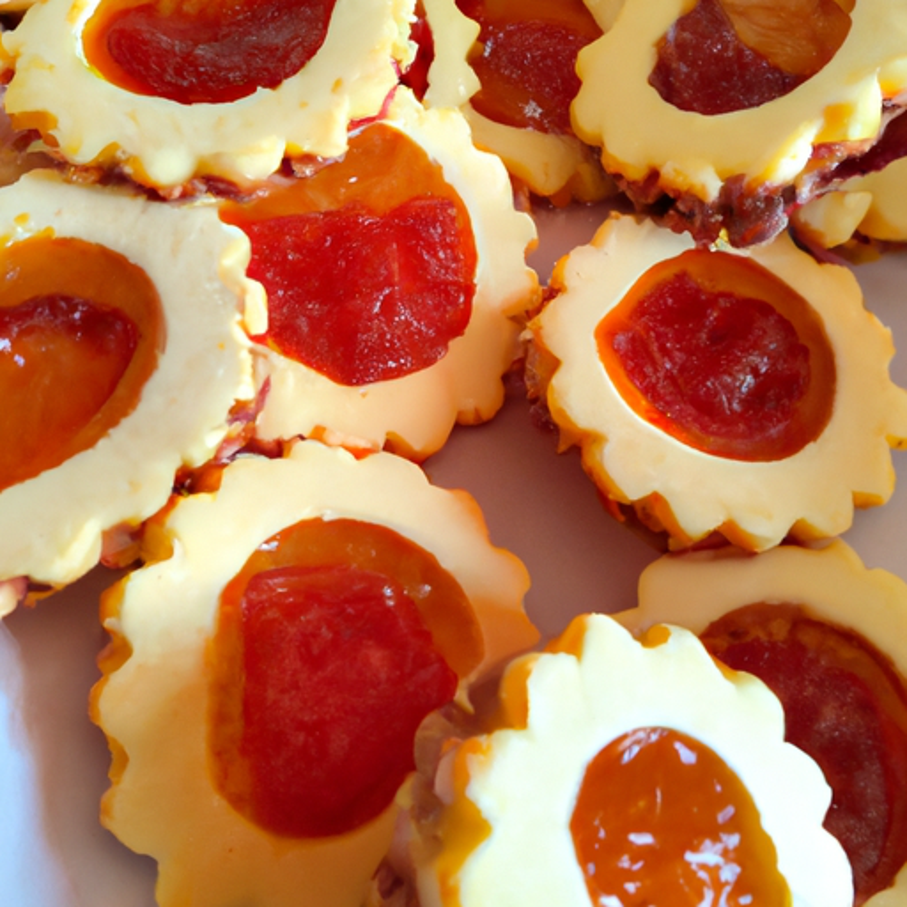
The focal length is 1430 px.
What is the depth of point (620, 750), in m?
0.157
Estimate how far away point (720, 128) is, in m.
0.190
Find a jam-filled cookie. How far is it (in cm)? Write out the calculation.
Pixel: (388, 287)
Endpoints: (349, 443), (434, 110)
Size in pixels = √((434 - 349)² + (443 - 110)²) = 344 px
Actual size ≈ 4.7 cm
Distance from the camera = focal length × actual size / size in pixels = 1430 × 4.7 / 344 = 19.5 cm
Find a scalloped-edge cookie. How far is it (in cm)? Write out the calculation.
Pixel: (466, 355)
Endpoints: (360, 447), (502, 167)
Size in pixels = √((502 - 360)² + (447 - 167)²) = 314 px
Actual size ≈ 4.4 cm
Distance from the camera = focal length × actual size / size in pixels = 1430 × 4.4 / 314 = 20.0 cm
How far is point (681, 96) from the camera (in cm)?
19.7
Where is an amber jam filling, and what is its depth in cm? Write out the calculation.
Pixel: (330, 672)
Endpoints: (266, 828), (390, 530)
Size in pixels = √((390 - 266)² + (828 - 530)²) = 323 px
Actual size ≈ 4.0 cm
Distance from the camera = focal length × actual size / size in pixels = 1430 × 4.0 / 323 = 17.7 cm
